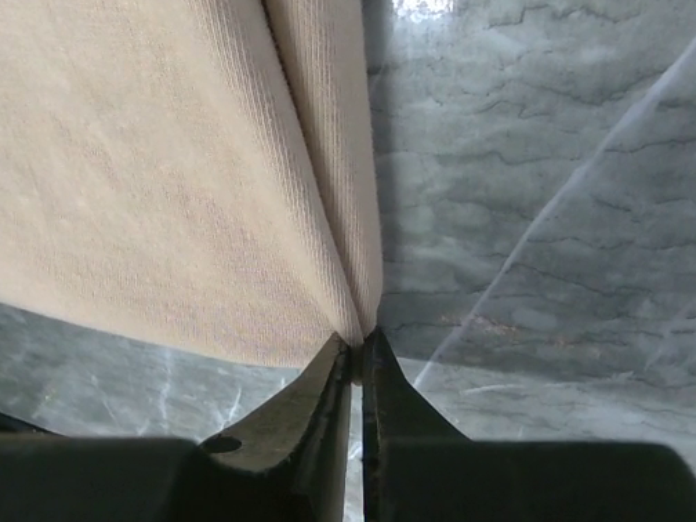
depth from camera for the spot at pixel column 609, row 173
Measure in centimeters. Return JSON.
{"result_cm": 9.2}
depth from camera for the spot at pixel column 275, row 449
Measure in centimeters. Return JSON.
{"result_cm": 7.2}
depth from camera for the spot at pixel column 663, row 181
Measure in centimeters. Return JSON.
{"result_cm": 8.9}
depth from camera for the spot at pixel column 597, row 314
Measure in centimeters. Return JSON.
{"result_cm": 11.3}
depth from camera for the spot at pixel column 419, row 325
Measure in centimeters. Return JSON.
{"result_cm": 13.9}
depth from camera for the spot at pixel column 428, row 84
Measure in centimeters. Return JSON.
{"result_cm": 9.4}
